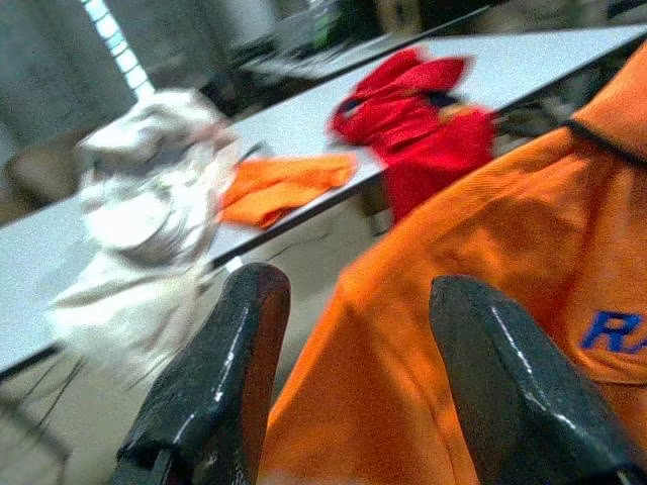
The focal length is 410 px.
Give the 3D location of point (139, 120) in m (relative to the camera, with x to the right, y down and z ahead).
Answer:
(-0.291, -0.193, 0.639)

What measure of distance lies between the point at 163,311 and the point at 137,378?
0.09 meters

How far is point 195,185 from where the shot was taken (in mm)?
603

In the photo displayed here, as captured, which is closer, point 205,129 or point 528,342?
point 528,342

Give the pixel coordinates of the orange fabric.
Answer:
(404, 354)

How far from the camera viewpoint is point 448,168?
62.9 cm

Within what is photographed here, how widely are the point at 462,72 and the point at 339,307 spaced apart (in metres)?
0.65

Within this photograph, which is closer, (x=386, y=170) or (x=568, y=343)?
(x=568, y=343)

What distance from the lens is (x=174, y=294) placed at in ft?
1.76

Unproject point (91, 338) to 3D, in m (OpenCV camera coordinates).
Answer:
(-0.287, 0.117, 0.503)

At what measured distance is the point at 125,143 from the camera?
628 mm

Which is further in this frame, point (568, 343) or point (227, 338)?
point (568, 343)

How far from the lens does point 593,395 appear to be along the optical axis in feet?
0.20

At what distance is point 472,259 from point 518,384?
0.463 ft

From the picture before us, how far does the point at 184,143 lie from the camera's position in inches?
26.74

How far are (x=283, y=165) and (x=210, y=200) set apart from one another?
5.68 inches

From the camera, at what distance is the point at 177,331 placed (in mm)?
545

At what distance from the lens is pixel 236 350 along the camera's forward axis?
66 mm
